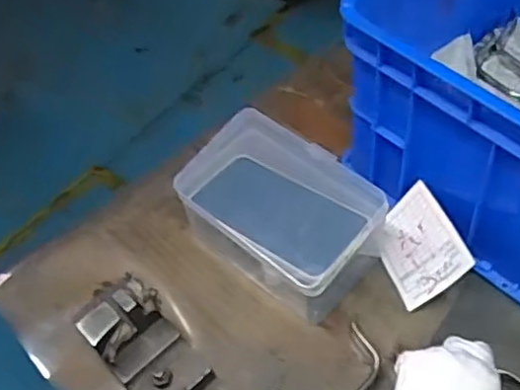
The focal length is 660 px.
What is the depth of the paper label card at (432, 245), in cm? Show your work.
Opposite edges: (394, 204), (449, 287)
Actual size ~ 9.2 cm
Size in the image = sqrt((449 - 394)**2 + (287 - 204)**2) = 100 px
Depth = focal length * actual size / size in the image = 660 * 9.2 / 100 = 60.7 cm
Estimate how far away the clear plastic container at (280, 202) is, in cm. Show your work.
Opposite edges: (198, 151), (366, 271)
Actual size ~ 19.3 cm
Size in the image = sqrt((366 - 198)**2 + (271 - 151)**2) = 206 px
Depth = focal length * actual size / size in the image = 660 * 19.3 / 206 = 61.8 cm
